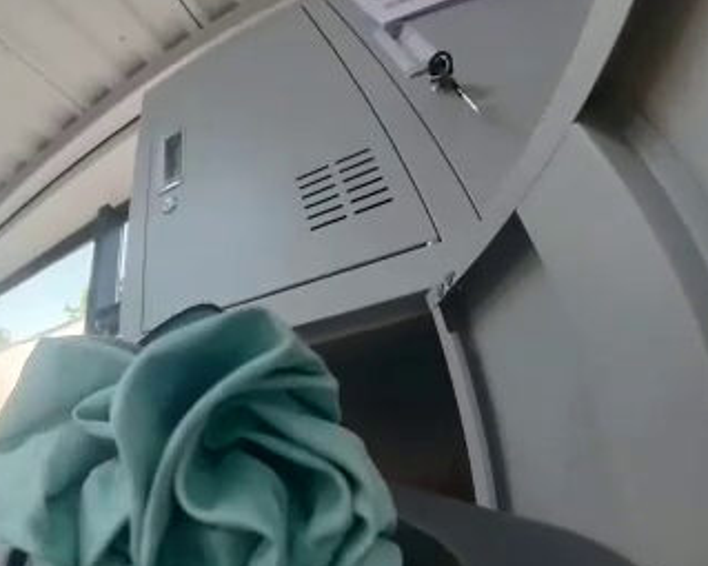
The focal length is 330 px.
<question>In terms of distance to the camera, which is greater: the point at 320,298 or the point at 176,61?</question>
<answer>point at 176,61</answer>
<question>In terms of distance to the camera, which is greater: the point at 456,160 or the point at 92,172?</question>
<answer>point at 92,172</answer>
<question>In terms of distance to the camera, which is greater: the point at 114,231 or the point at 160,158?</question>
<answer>point at 114,231</answer>
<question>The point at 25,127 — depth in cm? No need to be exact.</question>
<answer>109</answer>
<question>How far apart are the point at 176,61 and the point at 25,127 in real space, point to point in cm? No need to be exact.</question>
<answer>95</answer>
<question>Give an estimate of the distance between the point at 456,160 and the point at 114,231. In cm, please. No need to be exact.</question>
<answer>176</answer>
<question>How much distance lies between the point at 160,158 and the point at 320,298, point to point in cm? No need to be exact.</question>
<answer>29</answer>
